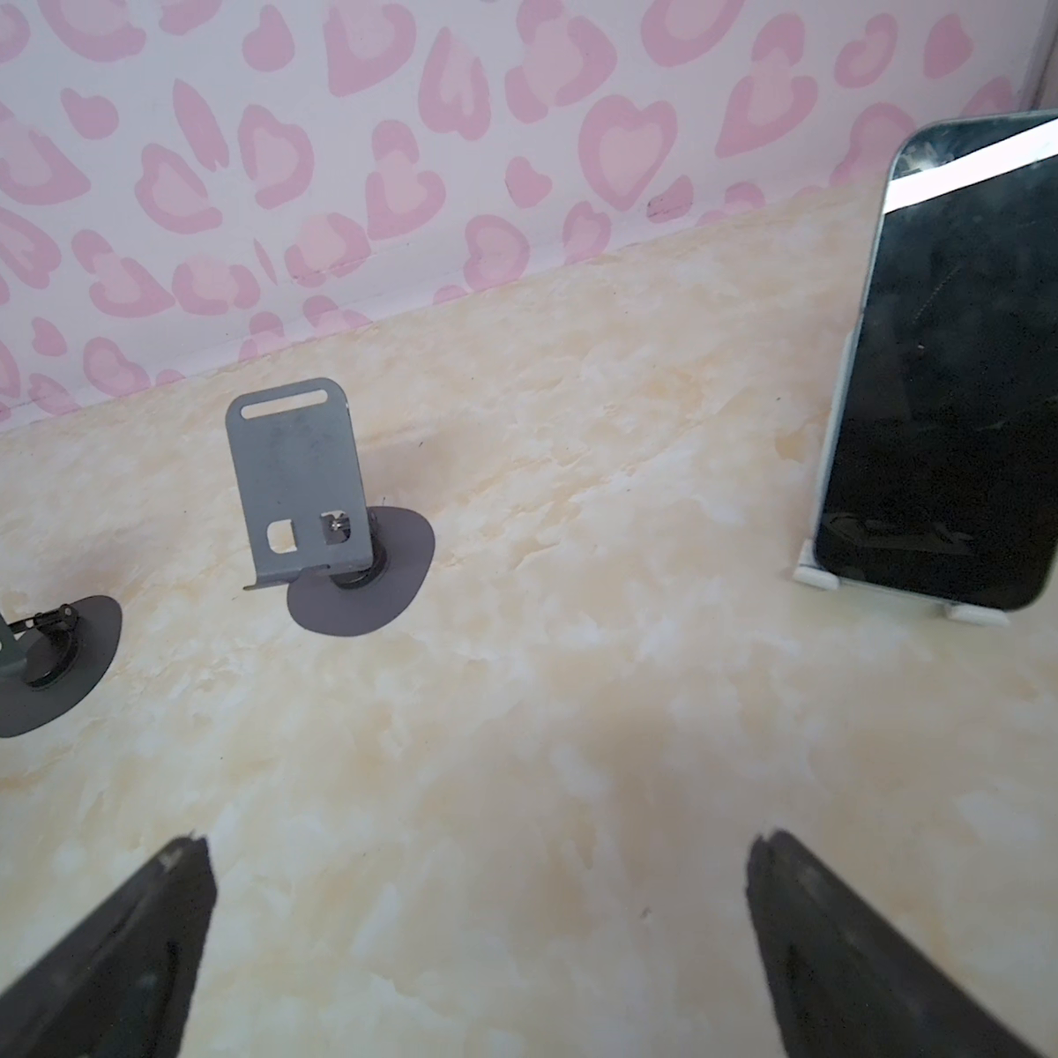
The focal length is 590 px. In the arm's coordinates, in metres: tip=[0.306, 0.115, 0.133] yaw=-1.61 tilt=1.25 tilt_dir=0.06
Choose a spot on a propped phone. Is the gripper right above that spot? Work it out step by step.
Propped phone: pixel (989, 367)
Where the gripper would land: (588, 998)
Offset right in the picture ≈ 0.165 m
Offset up in the picture ≈ 0.141 m
Picture right, in the arm's axes = (cos(yaw), sin(yaw)) = (cos(-1.61), sin(-1.61)) = (-0.039, -0.999)
Picture up, in the arm's axes = (-sin(yaw), cos(yaw)) = (0.999, -0.039)
Move = offset right × picture right + offset up × picture up = 0.165 × (-0.039, -0.999) + 0.141 × (0.999, -0.039) = (0.134, -0.170) m
New position = tip + move = (0.306, 0.115) + (0.134, -0.170) = (0.440, -0.055) m
Length of the move = √(0.134² + (-0.170)²) = 0.216 m
Lined up (within 0.02 m)? 0.216 ≥ 0.02, so no
